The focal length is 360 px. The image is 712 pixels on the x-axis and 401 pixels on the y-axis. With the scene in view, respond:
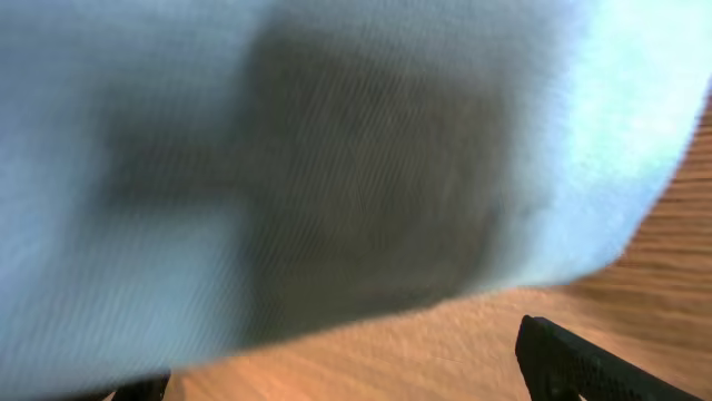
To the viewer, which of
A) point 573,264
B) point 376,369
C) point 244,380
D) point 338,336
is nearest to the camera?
point 573,264

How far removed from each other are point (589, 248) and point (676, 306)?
0.098 feet

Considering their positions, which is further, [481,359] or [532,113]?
[481,359]

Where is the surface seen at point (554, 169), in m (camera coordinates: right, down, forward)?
(0.059, -0.009, 0.104)

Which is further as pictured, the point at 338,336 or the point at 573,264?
the point at 338,336

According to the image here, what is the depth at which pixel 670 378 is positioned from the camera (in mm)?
115

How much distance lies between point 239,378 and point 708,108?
416 mm

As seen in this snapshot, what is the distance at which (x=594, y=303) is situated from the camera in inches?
5.08

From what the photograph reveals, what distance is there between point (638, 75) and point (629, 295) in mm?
72

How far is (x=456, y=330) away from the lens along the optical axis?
0.572 feet

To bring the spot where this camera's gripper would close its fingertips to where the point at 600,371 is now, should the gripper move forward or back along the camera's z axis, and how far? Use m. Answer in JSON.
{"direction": "back", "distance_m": 0.029}

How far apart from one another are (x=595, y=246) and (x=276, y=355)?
274 mm

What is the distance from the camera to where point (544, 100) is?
97 millimetres

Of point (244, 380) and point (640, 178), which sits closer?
point (640, 178)

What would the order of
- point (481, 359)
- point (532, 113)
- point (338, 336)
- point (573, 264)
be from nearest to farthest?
point (532, 113), point (573, 264), point (481, 359), point (338, 336)

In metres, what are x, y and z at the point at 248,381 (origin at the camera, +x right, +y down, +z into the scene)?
(-0.105, 0.185, 0.364)

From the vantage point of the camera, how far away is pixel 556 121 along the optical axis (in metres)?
0.100

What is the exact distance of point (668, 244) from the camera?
11.3 cm

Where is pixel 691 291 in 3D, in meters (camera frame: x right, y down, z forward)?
(0.104, 0.028, 0.110)

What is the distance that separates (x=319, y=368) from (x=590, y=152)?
0.232 metres

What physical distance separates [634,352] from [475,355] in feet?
0.209

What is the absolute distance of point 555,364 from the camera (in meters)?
0.079

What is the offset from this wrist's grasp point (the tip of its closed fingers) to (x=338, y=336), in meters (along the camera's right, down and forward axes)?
(-0.009, 0.059, 0.150)

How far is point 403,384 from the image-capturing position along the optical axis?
0.669 ft

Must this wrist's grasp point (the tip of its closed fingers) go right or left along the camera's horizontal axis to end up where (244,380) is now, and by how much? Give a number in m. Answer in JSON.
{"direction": "left", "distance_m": 0.113}

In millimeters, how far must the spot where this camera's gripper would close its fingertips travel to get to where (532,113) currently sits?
76

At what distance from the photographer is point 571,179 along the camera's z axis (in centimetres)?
10.7
